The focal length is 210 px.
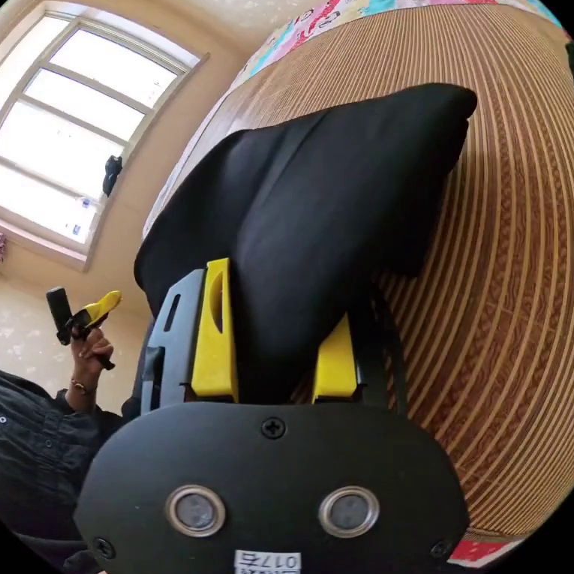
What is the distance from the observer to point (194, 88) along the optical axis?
0.91 meters

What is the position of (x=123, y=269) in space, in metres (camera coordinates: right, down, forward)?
(-1.156, -0.098, 1.209)

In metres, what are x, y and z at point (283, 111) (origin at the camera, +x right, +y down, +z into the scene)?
(-0.001, -0.296, 0.279)

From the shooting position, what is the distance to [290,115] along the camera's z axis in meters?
0.26

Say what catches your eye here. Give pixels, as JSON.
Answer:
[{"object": "black pants", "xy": [333, 199]}, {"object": "window", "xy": [55, 139]}]

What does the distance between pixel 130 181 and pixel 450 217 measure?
1.52m

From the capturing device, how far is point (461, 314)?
91 millimetres

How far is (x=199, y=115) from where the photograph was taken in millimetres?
1026

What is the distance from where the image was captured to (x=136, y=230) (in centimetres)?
114.6

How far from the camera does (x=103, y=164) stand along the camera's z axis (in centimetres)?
92.6

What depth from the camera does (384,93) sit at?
151 mm

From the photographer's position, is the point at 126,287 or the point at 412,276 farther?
the point at 126,287

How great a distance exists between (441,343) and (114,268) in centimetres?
167.7

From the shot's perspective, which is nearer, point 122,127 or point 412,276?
point 412,276

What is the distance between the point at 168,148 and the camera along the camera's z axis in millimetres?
1028

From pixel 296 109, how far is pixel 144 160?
1270 mm

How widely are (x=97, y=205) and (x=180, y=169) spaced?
86.7cm

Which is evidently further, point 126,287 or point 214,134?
point 126,287
